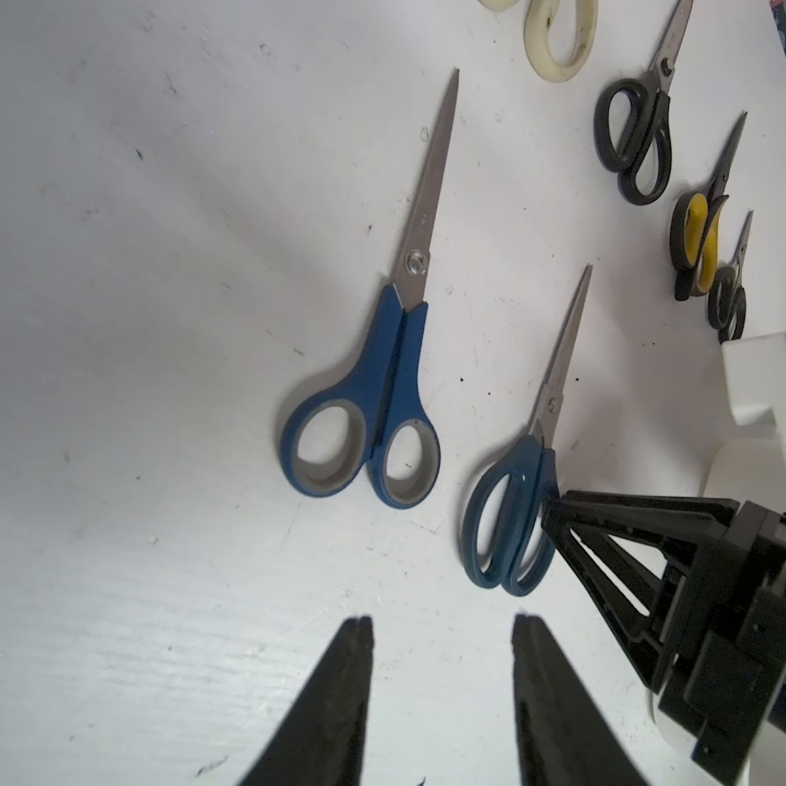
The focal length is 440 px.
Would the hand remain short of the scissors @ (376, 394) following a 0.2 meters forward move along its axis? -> nope
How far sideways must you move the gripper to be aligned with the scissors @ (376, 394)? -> left by 0.03 meters
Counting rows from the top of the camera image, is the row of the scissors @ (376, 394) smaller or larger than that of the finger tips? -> smaller
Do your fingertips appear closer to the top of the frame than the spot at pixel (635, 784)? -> yep
